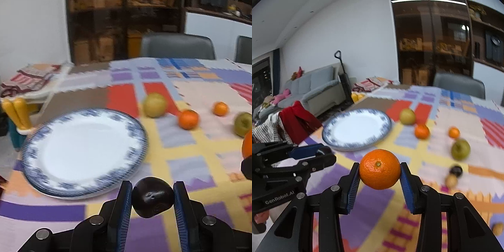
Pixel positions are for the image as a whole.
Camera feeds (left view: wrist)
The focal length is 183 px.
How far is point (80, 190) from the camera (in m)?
0.21
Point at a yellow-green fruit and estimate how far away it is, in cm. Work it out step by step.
Location: (155, 105)
Endpoints: (154, 92), (154, 118)
Span in pixels = 118 − 92 = 26 px
Actual span ≈ 5.0 cm
Depth = focal length × actual span ÷ span in pixels = 183 × 5.0 ÷ 26 = 35.2 cm
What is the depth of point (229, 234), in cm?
6.8
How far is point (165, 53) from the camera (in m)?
0.74
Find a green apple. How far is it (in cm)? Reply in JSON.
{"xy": [245, 123], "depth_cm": 30.6}
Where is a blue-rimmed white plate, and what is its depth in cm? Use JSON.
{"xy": [83, 151], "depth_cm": 28.2}
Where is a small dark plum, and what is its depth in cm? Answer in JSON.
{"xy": [153, 197], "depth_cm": 11.5}
